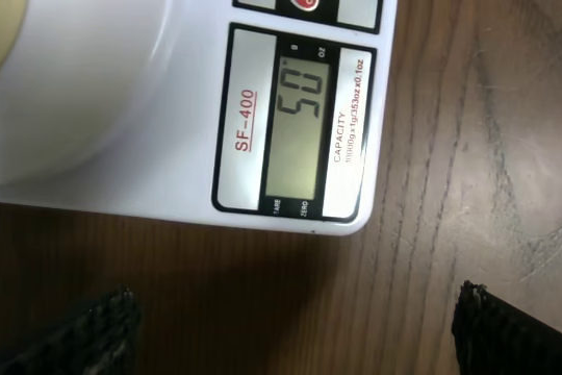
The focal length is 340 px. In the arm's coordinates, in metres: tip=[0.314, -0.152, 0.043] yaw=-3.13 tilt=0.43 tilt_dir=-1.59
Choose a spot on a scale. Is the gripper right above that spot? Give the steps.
Scale: at (185, 110)
Where the gripper would land: (295, 262)
Offset right in the picture ≈ -0.040 m
Offset up in the picture ≈ 0.060 m
Picture right, in the arm's axes = (cos(yaw), sin(yaw)) = (cos(-3.13), sin(-3.13)) = (-1.000, -0.012)
Picture up, in the arm's axes = (-sin(yaw), cos(yaw)) = (0.012, -1.000)
Move = offset right × picture right + offset up × picture up = -0.040 × (-1.000, -0.012) + 0.060 × (0.012, -1.000) = (0.041, -0.060) m
New position = tip + move = (0.314, -0.152) + (0.041, -0.060) = (0.355, -0.212) m
Distance to move = √(0.041² + (-0.060)²) = 0.073 m
Lined up (within 0.02 m)? 0.073 ≥ 0.02, so no
